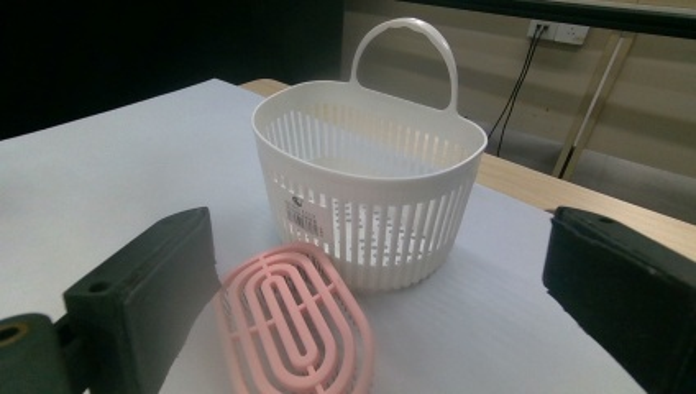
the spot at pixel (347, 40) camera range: 1.685 meters.
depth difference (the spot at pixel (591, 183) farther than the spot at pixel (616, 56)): 0.260 meters.
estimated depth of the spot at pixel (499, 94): 1.358 meters.
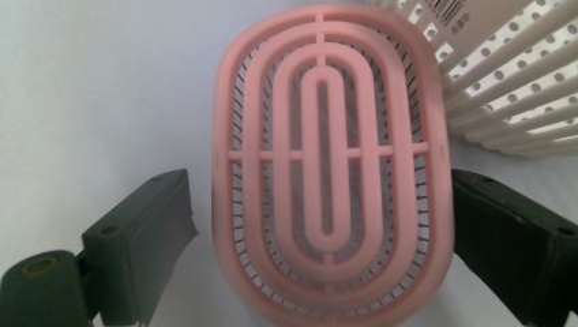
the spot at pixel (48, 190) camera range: 0.128 meters.
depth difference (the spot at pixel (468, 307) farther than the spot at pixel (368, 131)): 0.027 meters.
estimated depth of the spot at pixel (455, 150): 0.128 meters.
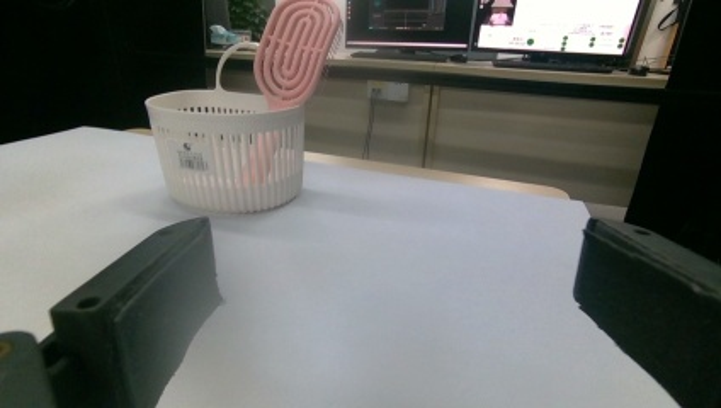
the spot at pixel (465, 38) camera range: 1.658 meters.
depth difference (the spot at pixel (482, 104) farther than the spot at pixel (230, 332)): 1.219 meters.
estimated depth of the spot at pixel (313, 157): 0.606 meters.
